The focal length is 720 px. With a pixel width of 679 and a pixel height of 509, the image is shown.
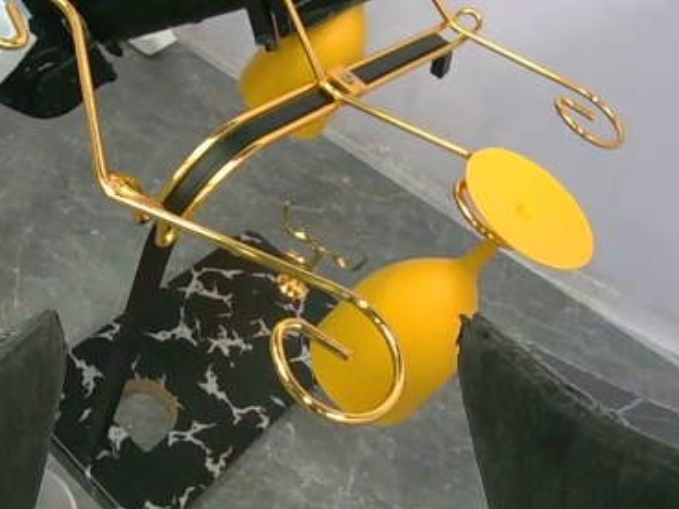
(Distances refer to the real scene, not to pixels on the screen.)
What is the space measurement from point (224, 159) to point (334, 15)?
0.249 metres

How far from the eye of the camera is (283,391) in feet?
1.819

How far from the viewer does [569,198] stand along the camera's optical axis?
385 millimetres

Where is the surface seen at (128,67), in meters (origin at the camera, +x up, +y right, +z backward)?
(0.203, -0.228, -0.759)

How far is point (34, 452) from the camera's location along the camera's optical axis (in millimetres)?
124

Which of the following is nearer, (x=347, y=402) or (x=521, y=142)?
(x=347, y=402)

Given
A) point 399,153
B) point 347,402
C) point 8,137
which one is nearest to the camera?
point 347,402

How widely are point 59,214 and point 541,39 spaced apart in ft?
1.494

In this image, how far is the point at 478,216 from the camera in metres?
0.344

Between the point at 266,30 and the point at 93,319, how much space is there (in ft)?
0.845

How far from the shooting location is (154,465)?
0.478m

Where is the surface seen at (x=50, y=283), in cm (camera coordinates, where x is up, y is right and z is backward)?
(-2.3, -23.1, -55.5)

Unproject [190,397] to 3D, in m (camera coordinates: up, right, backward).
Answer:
(-0.105, -0.109, -0.521)

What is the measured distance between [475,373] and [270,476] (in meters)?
0.417

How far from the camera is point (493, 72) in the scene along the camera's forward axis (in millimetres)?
701

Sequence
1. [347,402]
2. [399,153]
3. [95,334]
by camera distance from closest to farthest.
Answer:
1. [347,402]
2. [95,334]
3. [399,153]

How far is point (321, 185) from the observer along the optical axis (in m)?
0.754

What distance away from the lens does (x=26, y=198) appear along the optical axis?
0.598 m

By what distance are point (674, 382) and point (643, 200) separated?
195 mm

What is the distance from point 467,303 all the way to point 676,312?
47.1 centimetres

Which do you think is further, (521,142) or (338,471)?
(521,142)

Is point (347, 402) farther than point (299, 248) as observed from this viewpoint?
No

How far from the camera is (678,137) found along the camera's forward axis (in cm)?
67.5
